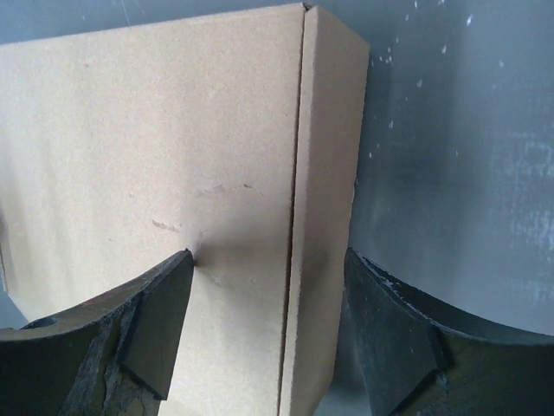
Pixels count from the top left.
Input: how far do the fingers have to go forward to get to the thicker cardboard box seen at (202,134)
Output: about 2.9 centimetres
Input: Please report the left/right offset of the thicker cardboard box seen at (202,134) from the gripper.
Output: left: 2.5 centimetres
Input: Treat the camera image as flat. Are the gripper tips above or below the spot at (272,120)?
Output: below
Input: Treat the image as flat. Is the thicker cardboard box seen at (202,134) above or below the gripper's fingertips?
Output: above
